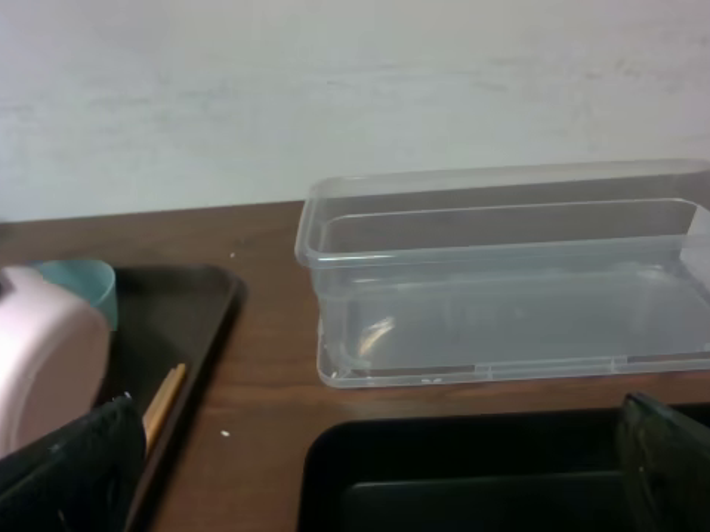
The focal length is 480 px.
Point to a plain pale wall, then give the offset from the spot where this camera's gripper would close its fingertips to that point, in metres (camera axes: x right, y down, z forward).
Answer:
(343, 74), offset (-0.015, -0.250, 0.445)

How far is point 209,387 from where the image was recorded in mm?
344

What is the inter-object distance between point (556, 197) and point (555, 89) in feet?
0.736

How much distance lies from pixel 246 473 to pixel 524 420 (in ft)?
0.528

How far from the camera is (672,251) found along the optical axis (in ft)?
0.921

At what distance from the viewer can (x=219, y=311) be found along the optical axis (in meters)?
0.419

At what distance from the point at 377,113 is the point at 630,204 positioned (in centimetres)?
29.6

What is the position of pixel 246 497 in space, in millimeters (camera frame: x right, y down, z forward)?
(-60, 129, 269)

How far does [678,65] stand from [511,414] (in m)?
0.505

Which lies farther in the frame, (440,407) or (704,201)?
(704,201)

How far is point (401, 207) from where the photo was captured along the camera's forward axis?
15.25 inches

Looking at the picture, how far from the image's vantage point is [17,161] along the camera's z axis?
59.3cm

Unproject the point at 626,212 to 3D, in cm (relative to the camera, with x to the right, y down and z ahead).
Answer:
(22.5, -4.5, 38.8)

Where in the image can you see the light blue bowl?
(77, 281)

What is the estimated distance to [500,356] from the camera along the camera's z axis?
33.1cm

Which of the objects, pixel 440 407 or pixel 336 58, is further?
pixel 336 58

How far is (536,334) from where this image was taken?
0.323 meters

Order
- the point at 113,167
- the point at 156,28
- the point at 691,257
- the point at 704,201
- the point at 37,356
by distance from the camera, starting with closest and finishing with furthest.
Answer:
1. the point at 37,356
2. the point at 691,257
3. the point at 704,201
4. the point at 156,28
5. the point at 113,167

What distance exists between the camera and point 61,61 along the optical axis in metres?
0.535
